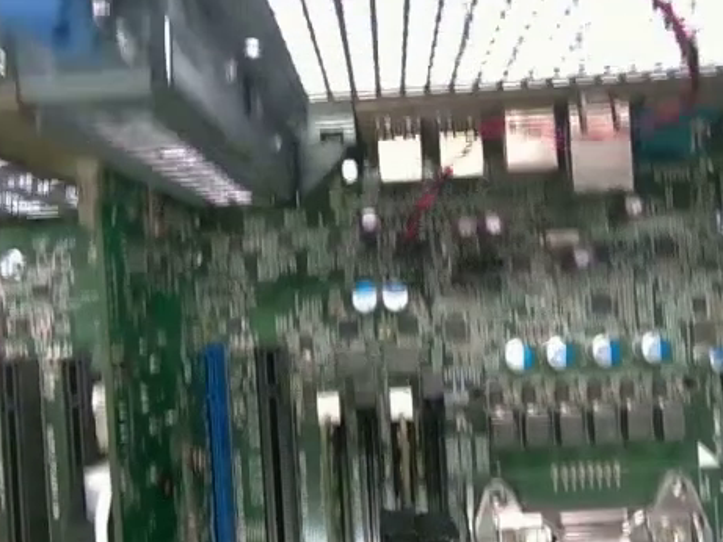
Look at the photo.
dist the point at (419, 235) to the point at (653, 38), in cm?
Answer:
8.6 cm
The point at (507, 199) or the point at (543, 146): which one is farther away from the camera?
Answer:
the point at (507, 199)
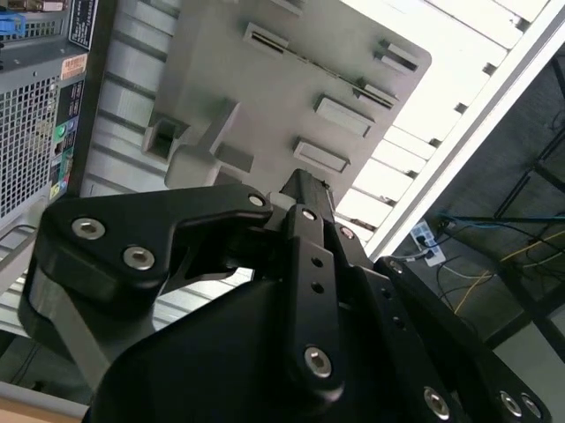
dist the point at (154, 206) to the point at (46, 275), in cm?
Answer:
2.7 cm
The point at (101, 172) or the point at (46, 275): which one is farther away from the camera?
Answer:
the point at (101, 172)
